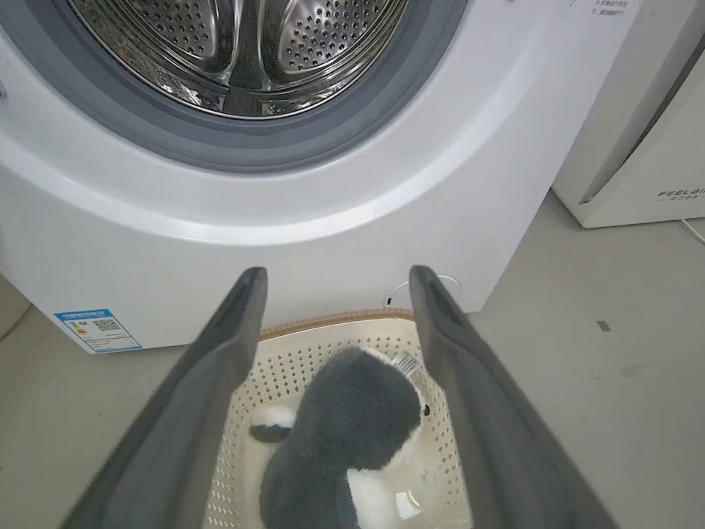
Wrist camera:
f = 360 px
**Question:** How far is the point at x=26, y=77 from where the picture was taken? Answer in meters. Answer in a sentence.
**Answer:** The point at x=26, y=77 appears at a camera distance of 0.255 meters.

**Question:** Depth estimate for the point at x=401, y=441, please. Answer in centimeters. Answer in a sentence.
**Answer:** From where the picture was taken, the point at x=401, y=441 is about 39.1 centimeters away.

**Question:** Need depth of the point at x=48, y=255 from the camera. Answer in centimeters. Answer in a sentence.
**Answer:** The range from the camera to the point at x=48, y=255 is 36.4 centimeters.

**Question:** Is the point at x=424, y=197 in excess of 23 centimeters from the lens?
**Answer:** yes

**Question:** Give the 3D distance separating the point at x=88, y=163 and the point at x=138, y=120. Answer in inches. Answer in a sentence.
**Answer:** The point at x=88, y=163 and the point at x=138, y=120 are 2.8 inches apart.

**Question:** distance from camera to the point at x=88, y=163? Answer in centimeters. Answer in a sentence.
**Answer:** The distance from the camera to the point at x=88, y=163 is 31.6 centimeters.

